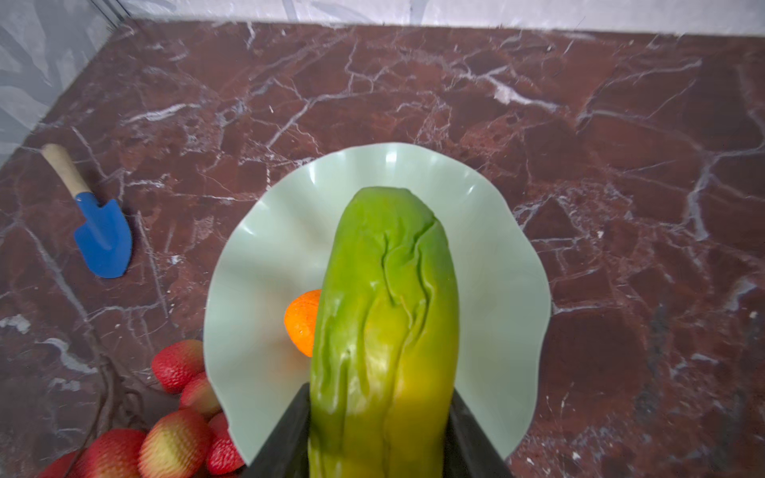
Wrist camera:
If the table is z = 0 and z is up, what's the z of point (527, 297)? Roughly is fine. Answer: 6 cm
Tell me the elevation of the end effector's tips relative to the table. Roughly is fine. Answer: 13 cm
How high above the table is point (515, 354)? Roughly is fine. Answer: 6 cm
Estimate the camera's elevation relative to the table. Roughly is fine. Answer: 24 cm
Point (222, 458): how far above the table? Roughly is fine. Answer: 3 cm
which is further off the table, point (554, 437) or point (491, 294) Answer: point (491, 294)
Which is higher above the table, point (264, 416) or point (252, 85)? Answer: point (264, 416)
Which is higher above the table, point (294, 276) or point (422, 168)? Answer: point (422, 168)
